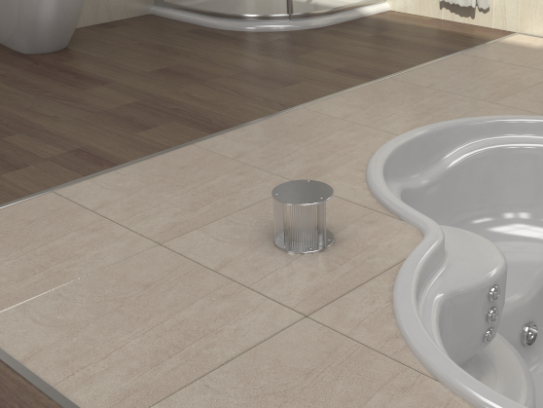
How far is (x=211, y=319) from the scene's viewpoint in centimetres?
183

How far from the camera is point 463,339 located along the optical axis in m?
2.06

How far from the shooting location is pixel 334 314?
71.9 inches

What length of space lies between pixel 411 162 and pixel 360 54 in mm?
1125

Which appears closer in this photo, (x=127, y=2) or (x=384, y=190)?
(x=384, y=190)

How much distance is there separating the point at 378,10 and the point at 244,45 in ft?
3.05

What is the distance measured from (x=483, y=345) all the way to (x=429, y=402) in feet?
2.06

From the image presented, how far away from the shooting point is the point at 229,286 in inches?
76.9

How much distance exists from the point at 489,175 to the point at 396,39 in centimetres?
130

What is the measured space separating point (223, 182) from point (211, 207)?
0.57 ft

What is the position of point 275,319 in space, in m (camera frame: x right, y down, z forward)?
(0.01, 0.24, 1.82)

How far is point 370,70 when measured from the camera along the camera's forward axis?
11.5ft

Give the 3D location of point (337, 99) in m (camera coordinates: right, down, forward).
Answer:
(0.24, -0.38, 3.17)

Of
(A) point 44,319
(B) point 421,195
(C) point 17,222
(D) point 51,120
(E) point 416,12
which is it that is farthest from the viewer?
(E) point 416,12

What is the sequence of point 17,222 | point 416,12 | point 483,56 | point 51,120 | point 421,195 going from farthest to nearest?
point 416,12 → point 483,56 → point 51,120 → point 421,195 → point 17,222

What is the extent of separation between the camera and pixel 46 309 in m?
1.90

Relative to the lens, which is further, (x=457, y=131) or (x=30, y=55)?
(x=30, y=55)

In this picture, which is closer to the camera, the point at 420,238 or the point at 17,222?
the point at 420,238

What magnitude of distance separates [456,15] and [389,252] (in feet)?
8.32

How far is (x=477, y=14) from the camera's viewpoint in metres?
4.19

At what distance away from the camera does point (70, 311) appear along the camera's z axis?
6.19 ft

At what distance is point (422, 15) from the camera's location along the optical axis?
174 inches

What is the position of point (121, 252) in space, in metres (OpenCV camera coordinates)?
(-0.36, 0.12, 2.12)
